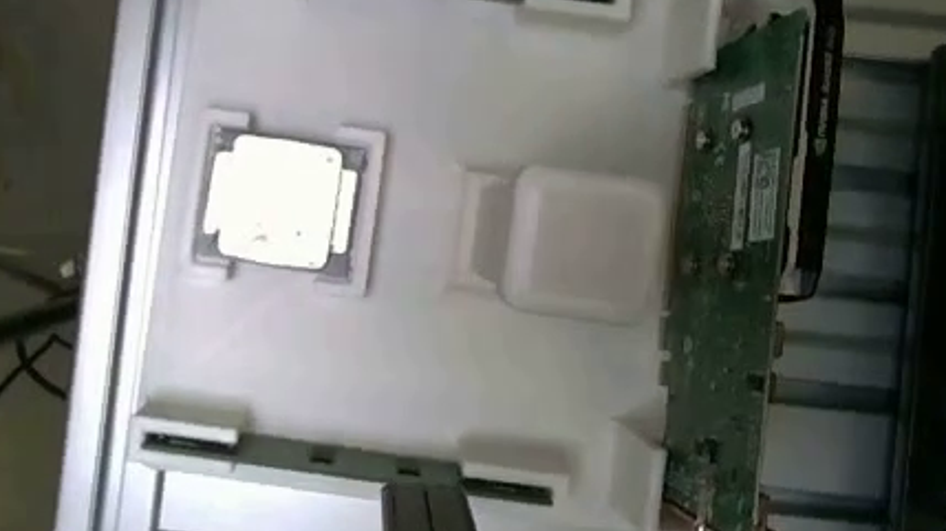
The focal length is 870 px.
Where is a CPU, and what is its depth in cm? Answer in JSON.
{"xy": [278, 199], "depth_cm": 29.2}
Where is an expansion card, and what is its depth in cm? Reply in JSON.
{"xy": [742, 243], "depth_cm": 24.6}
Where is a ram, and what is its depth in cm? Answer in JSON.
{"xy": [298, 454], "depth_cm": 28.9}
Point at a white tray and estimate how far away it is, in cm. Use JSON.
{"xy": [561, 87], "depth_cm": 30.4}
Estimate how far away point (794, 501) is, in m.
0.307
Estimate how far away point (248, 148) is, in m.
0.292
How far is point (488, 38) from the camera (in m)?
0.306
